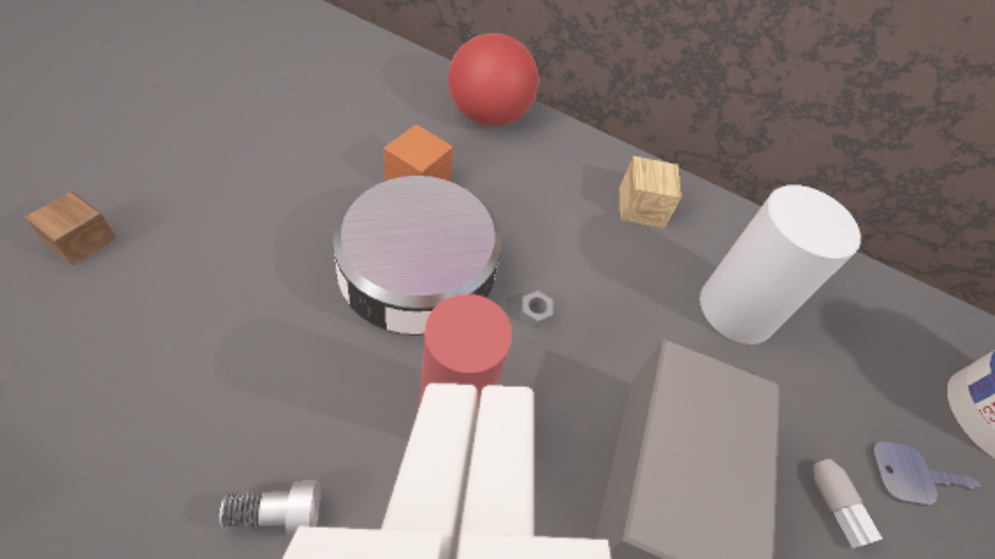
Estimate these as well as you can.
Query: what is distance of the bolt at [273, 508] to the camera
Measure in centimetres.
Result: 21.6
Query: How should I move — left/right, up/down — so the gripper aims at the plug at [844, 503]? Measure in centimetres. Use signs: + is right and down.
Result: [15.3, 11.3]
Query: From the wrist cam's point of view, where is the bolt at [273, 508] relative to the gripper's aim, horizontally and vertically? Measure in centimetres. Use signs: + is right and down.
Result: [-8.6, 8.4]
